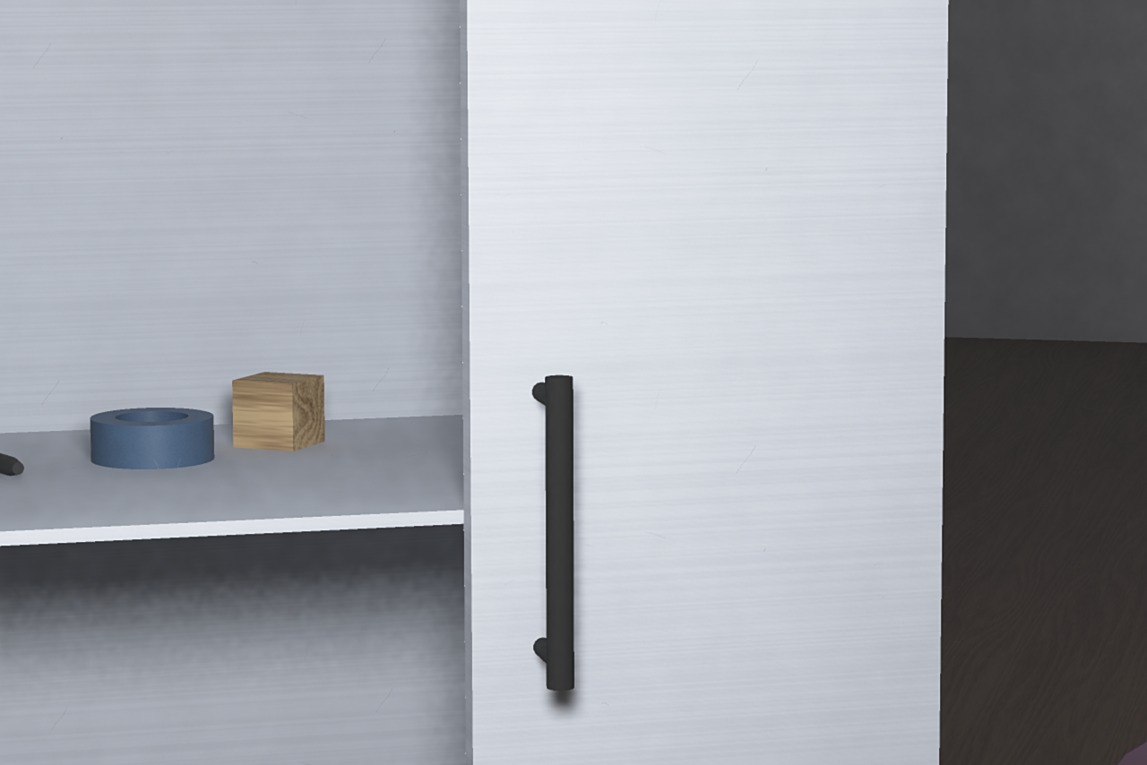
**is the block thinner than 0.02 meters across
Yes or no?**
No.

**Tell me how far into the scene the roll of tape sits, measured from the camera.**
About 1.46 meters.

